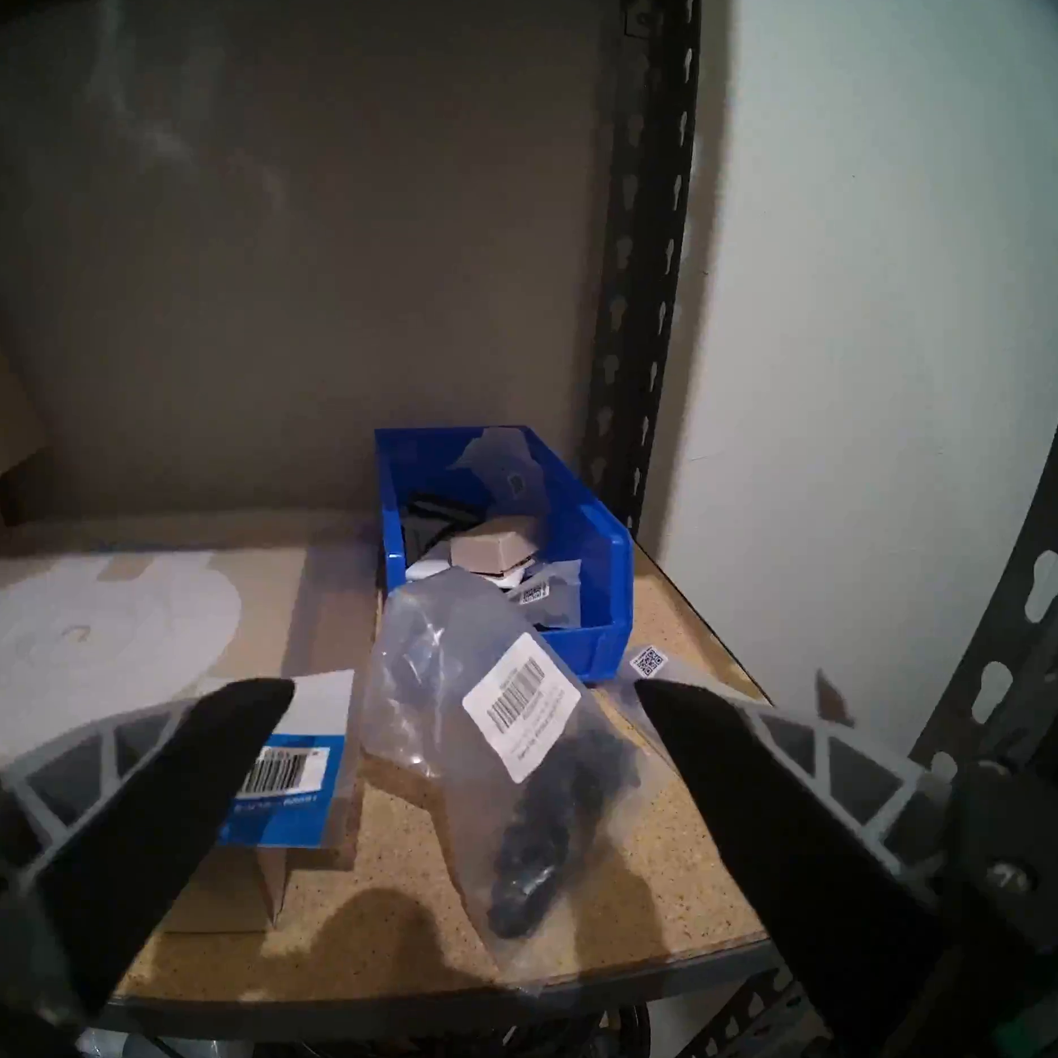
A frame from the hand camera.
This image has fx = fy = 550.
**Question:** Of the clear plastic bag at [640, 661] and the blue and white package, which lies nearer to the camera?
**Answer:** the blue and white package

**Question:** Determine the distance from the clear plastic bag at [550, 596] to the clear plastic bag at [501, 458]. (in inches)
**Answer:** 4.4 inches

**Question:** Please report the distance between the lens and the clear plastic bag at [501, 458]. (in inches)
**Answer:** 13.1 inches

